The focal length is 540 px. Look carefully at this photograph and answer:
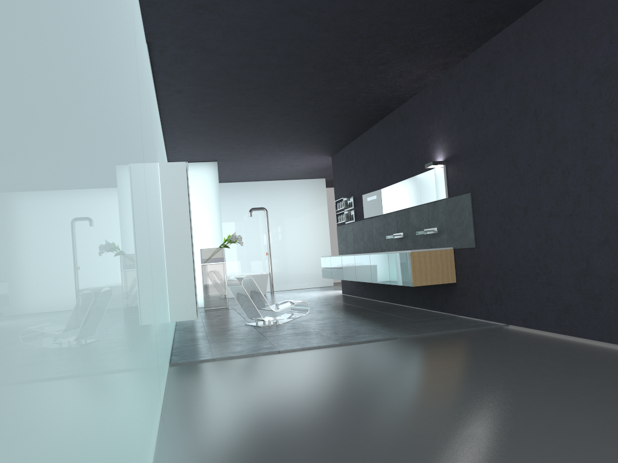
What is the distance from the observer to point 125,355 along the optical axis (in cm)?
222

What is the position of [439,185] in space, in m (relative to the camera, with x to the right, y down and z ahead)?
(2.11, -0.93, 8.66)

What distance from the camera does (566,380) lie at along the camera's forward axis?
4.25 m

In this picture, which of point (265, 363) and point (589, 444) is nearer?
point (589, 444)

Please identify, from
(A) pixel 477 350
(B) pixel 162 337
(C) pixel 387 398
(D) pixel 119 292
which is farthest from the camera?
(A) pixel 477 350

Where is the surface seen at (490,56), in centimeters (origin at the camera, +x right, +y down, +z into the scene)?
(241, -246, 707)

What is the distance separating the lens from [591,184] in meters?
5.51

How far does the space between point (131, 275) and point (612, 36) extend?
4.98 m

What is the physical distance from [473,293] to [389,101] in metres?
3.86

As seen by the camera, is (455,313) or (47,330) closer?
(47,330)

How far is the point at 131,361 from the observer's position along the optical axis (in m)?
2.39

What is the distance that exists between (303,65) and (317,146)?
5.70 m

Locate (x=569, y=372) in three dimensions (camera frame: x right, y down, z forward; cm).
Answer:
(219, 109, 450)

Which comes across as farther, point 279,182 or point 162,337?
point 279,182

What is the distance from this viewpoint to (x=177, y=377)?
5.50 metres

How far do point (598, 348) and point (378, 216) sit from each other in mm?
6596

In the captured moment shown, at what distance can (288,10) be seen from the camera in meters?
5.78

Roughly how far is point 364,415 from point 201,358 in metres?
3.15

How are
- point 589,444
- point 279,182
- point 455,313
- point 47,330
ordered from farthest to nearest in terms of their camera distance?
point 279,182 → point 455,313 → point 589,444 → point 47,330

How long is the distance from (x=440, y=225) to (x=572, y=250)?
303 cm

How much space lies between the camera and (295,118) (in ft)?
33.8

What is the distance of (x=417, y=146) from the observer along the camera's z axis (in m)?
9.41

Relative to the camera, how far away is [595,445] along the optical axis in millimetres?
2907
